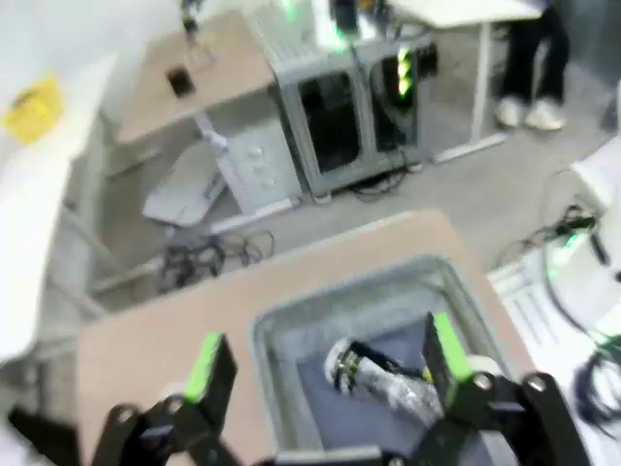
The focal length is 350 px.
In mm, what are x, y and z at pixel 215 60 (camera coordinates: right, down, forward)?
(-394, -737, 1298)

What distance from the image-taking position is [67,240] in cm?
155.5

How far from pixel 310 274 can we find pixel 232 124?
44.53 inches

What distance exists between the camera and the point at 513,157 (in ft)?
5.290

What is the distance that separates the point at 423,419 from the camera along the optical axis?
30.4cm

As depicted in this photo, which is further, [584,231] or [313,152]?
[313,152]

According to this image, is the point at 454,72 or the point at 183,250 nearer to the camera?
the point at 183,250

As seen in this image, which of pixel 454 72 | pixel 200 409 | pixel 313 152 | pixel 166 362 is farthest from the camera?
pixel 454 72

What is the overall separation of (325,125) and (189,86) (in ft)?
2.404

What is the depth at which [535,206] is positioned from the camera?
1.428 m

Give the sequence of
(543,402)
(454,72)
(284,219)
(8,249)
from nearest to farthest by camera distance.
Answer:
1. (543,402)
2. (8,249)
3. (284,219)
4. (454,72)

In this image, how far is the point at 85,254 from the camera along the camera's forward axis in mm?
1684

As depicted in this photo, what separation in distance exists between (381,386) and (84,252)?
1900 mm

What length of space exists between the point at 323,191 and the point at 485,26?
104.5 cm

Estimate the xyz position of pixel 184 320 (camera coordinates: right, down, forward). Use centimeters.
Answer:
(-17.2, 11.3, 45.2)

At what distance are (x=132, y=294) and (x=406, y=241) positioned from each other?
155.5cm

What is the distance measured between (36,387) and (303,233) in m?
1.585

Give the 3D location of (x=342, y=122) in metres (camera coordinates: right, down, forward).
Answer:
(0.153, -0.568, 1.665)

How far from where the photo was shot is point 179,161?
1999 millimetres

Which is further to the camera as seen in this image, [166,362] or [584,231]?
[584,231]

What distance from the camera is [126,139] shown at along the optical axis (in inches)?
42.17

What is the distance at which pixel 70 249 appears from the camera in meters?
1.555

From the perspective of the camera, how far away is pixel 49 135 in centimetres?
115.8
